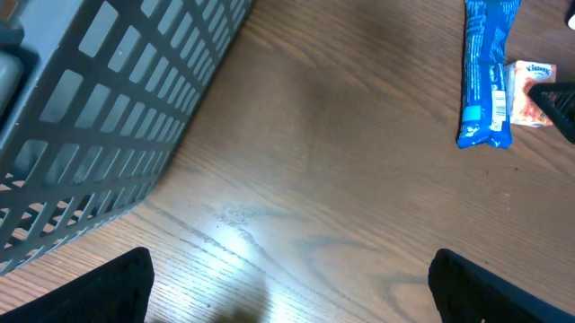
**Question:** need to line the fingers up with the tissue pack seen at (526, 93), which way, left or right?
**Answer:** Measured against the claw, the tissue pack seen at (526, 93) lies right.

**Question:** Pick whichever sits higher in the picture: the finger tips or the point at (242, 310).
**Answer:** In the picture, the finger tips appear higher than the point at (242, 310).

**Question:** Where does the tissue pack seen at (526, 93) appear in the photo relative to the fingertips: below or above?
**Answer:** The tissue pack seen at (526, 93) appears above the fingertips in the photo.

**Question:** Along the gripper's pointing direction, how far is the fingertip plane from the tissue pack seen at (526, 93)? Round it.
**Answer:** The approach depth from the fingertips to the tissue pack seen at (526, 93) is about 11 inches.

